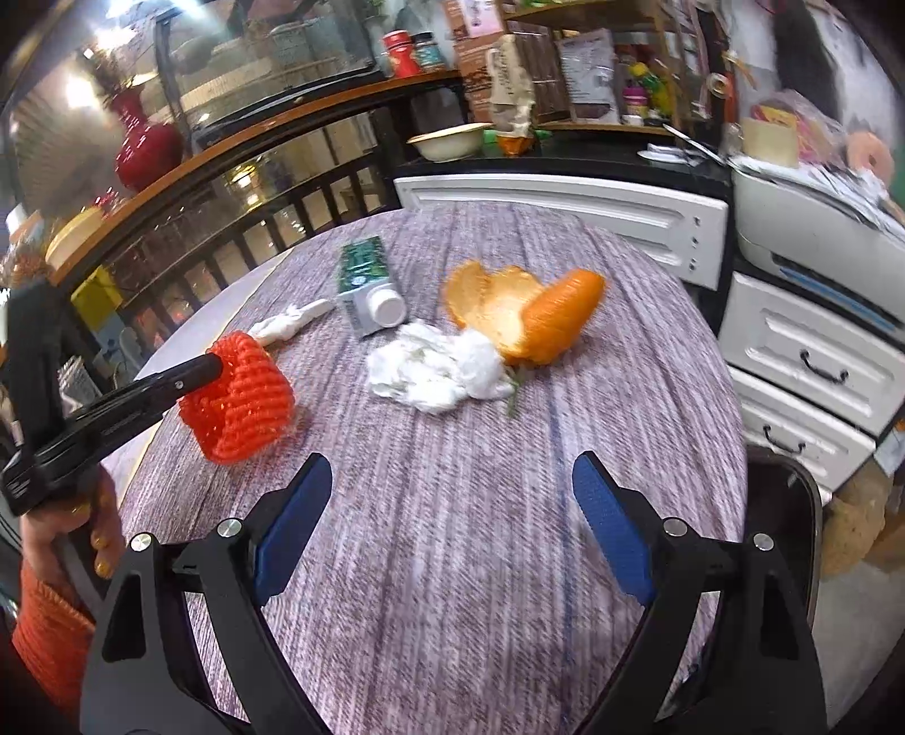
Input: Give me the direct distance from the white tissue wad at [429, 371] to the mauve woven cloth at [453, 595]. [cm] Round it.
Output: Approximately 13 centimetres
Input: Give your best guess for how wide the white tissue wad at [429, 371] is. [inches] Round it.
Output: Approximately 2 inches
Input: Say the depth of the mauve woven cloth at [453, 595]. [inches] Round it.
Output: Approximately 5 inches
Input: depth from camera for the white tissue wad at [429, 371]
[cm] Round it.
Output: Approximately 21 centimetres
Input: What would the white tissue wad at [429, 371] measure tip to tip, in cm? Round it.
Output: Approximately 9 centimetres
